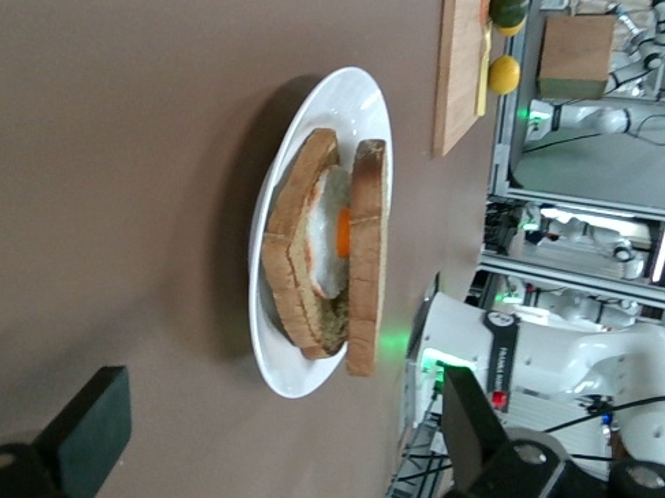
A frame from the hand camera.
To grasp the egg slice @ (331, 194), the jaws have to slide right.
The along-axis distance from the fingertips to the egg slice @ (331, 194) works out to 18.5 centimetres.
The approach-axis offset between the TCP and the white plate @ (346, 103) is 21.2 centimetres.
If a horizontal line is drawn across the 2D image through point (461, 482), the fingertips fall above it.
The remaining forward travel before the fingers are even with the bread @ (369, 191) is 15.1 centimetres.
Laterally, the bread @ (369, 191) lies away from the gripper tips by 3.8 centimetres to the right.
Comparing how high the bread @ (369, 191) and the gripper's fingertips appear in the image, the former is higher.
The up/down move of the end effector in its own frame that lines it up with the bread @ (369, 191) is 4.0 centimetres up.
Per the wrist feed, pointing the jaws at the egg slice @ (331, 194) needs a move up.
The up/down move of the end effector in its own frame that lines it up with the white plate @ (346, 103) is 9.5 centimetres up.
